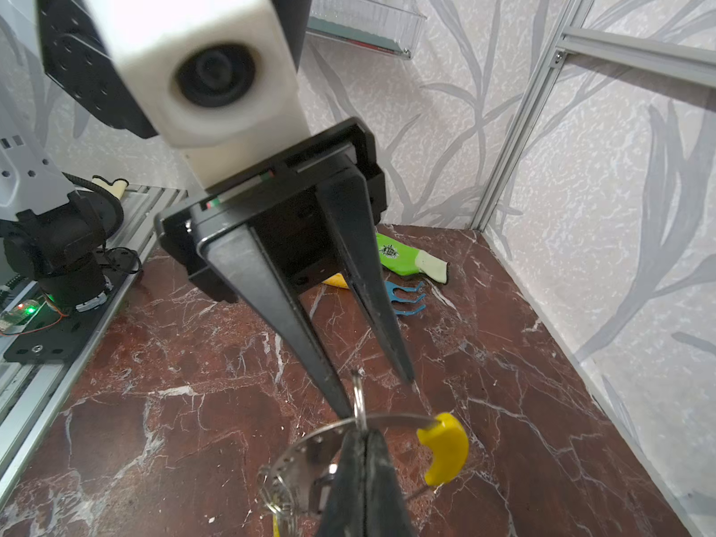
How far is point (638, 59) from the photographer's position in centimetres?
43.0

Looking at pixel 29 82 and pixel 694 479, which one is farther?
pixel 29 82

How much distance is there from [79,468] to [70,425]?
50mm

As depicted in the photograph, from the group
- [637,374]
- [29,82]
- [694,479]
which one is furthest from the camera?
[29,82]

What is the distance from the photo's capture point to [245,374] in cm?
39.8

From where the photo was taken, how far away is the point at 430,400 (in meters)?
0.413

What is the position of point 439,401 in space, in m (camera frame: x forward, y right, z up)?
(0.413, 0.112, -0.172)

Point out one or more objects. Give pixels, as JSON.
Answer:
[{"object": "yellow segment", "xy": [446, 445]}, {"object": "blue hand rake", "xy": [391, 292]}]

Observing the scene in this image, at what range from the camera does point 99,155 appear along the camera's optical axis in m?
0.626

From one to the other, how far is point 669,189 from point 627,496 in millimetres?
381

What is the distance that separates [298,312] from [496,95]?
2.343ft

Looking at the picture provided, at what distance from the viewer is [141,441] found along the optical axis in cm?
32.5

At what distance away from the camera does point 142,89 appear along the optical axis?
2.71 inches

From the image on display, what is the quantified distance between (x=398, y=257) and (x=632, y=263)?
0.371 m

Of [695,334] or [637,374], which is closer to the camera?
[695,334]

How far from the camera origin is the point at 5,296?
1.369 ft

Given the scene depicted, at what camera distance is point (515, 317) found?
561 millimetres

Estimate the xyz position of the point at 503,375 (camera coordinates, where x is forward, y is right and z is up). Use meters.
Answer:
(0.462, 0.224, -0.154)
